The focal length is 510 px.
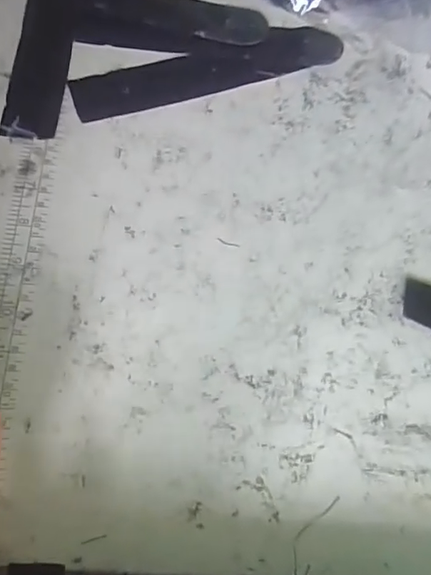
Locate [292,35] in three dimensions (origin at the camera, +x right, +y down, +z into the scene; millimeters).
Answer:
(55, -180, 370)

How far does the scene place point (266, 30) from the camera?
37.0 centimetres

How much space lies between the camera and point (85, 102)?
33.5 cm

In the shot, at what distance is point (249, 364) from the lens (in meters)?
0.28

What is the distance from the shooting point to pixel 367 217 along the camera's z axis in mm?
324

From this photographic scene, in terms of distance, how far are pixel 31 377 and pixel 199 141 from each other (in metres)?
0.18

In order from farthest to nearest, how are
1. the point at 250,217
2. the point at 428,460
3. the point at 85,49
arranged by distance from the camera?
the point at 85,49 → the point at 250,217 → the point at 428,460

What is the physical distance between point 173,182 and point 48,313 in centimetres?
11.2

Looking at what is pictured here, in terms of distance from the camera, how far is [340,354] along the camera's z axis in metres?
0.29

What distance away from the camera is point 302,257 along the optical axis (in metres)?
0.31

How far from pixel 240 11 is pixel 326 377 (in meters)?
0.27

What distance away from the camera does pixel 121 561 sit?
9.55 inches

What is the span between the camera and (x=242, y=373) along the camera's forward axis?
0.28 meters

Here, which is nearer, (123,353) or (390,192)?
(123,353)

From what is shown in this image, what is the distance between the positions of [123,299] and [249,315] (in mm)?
73

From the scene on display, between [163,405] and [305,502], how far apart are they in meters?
0.09

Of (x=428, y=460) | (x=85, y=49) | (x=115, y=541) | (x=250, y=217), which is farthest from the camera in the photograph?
(x=85, y=49)

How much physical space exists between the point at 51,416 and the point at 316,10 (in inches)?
12.86

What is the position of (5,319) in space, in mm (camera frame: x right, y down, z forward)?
(-117, 18, 278)

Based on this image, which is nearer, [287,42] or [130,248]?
[130,248]

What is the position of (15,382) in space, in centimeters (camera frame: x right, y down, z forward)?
(-10.7, 5.1, 26.8)

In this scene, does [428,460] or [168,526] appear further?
[428,460]

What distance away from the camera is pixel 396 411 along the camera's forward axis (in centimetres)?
28.3
